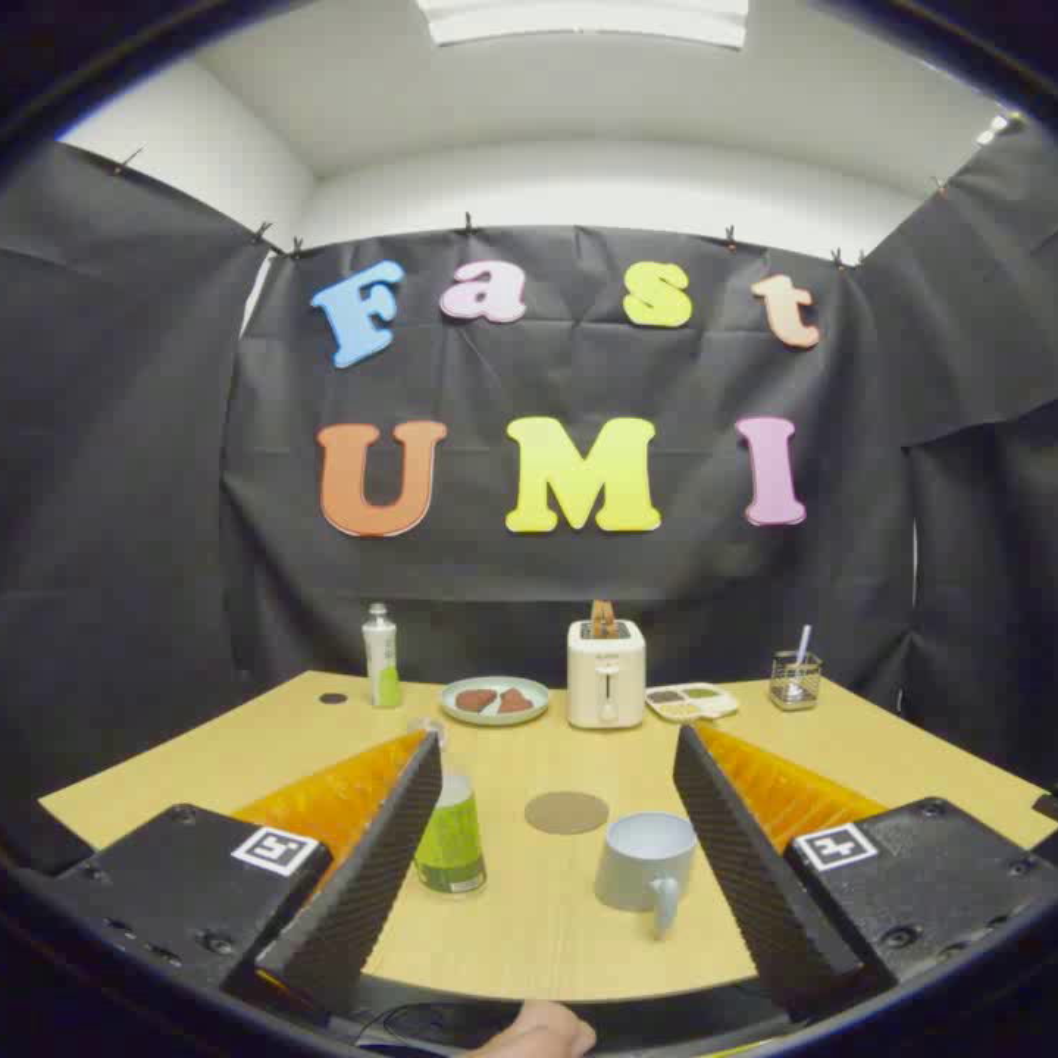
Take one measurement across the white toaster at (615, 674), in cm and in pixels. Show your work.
Actual size ≈ 11.9 cm
Edge pixels: (567, 674), (644, 674)
Size in pixels = 644 - 567 = 77 px
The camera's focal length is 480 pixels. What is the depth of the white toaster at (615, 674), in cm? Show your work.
Distance from the camera = focal length * actual size / size in pixels = 480 * 11.9 / 77 = 74.2 cm
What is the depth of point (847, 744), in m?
0.525
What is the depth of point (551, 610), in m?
1.023
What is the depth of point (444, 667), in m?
1.006
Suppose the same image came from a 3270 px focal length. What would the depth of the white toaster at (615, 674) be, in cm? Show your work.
Distance from the camera = focal length * actual size / size in pixels = 3270 * 11.9 / 77 = 505.4 cm
